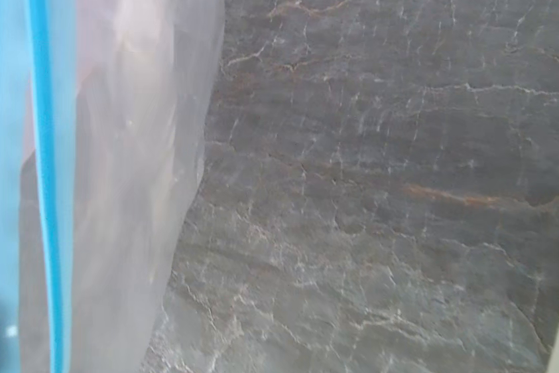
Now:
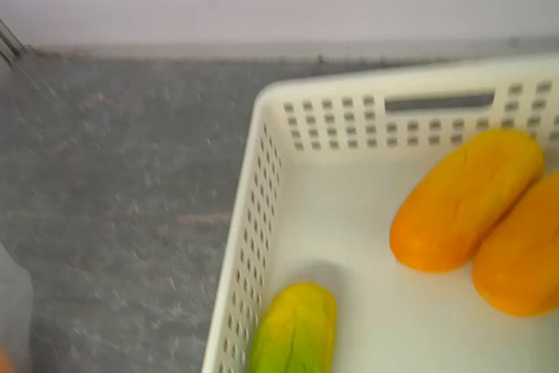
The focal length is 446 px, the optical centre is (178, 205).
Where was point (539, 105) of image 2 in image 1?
out of view
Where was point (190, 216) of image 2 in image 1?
[427, 188]
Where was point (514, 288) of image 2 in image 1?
out of view
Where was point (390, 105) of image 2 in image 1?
out of view
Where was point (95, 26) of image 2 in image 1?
out of view
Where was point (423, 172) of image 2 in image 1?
out of view
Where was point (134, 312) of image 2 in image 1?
[326, 299]
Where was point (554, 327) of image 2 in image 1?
out of view
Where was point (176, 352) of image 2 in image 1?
out of view
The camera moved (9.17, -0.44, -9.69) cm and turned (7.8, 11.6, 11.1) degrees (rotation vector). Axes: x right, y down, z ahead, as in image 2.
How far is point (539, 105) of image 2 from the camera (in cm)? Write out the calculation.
In image 1: out of view, so can't triangulate
Depth by eye ≈ 28.9 cm
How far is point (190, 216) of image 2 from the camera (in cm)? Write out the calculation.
In image 1: (427, 188)
Lens distortion: small
With the camera's turn undone = (427, 188) rotated by (-7.8, -11.6, -11.1) degrees = (318, 212)
Shift in x = 318 - 190 = 128 px
Pixels from centre = 318 - 178 = 140 px
Depth = (focal length × move right - pixels from centre × move ahead) / shift = (446 × 9.17 - 140 × (-9.69)) / 128 = (4089.82 - (-1356.6)) / 128 = 5446.42 / 128 = 42.6 cm
